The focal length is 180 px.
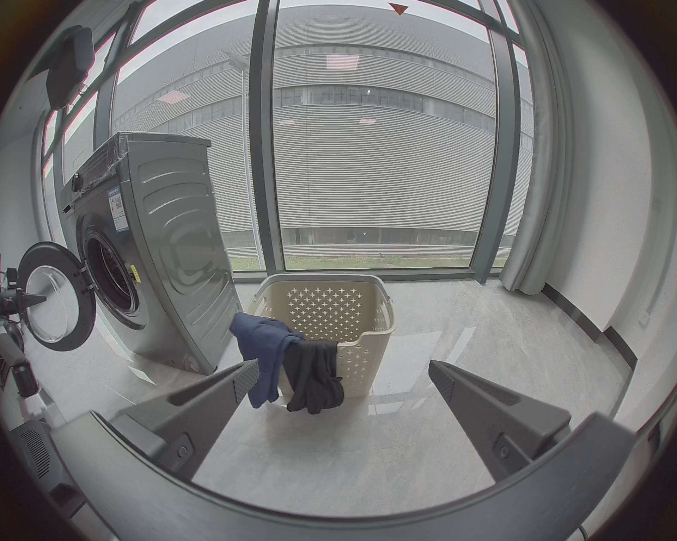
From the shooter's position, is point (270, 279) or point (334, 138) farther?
point (334, 138)

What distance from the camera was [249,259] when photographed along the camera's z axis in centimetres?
119.4

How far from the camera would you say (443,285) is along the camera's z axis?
3.833 feet

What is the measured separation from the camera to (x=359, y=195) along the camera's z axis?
40.87 inches

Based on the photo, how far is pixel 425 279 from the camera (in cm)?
123.3

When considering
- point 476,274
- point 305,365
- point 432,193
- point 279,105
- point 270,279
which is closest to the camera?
point 305,365

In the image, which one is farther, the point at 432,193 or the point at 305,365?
the point at 432,193

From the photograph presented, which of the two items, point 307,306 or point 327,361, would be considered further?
point 307,306

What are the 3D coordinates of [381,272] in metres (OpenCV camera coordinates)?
(0.292, 0.014, 1.238)

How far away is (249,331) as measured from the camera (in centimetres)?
35.7

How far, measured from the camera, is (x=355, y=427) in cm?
45.7

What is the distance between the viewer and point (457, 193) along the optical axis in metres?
1.036

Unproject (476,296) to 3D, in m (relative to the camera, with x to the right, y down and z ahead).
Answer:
(0.919, 0.179, 1.044)

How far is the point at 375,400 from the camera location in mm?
536

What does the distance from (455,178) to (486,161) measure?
301 millimetres

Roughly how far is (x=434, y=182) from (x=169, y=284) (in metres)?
1.376

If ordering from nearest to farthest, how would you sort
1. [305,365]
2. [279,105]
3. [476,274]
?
[305,365] → [279,105] → [476,274]

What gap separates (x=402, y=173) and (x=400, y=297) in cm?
74.3

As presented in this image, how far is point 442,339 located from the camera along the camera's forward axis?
760 millimetres

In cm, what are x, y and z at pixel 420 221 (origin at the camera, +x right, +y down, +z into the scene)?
(53.9, -31.9, 112.8)

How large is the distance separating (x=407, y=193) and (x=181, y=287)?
1.200m

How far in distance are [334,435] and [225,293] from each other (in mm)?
684

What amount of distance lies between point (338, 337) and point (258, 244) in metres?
0.808
